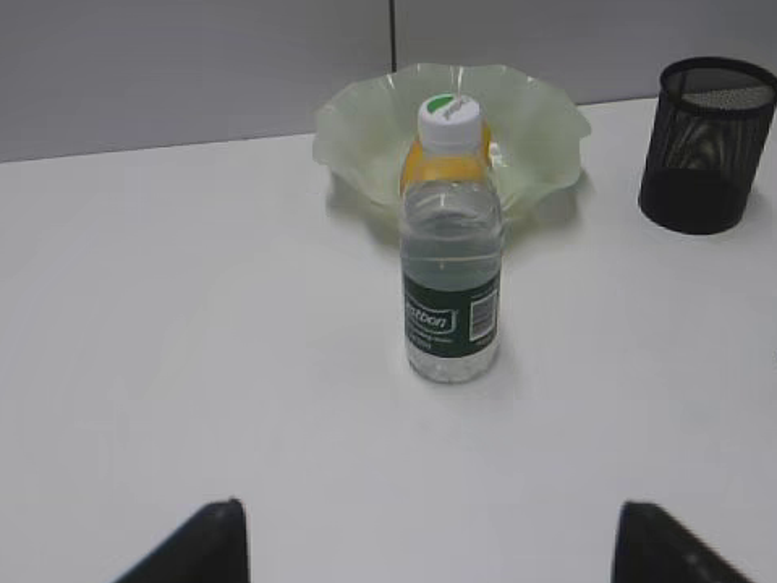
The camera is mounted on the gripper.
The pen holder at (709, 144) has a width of 7.6cm.
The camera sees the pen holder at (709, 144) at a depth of 55.6cm.
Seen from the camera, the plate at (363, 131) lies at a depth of 65.8cm.
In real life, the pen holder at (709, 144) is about 12.8cm long.
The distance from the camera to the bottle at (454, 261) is 42.9cm.
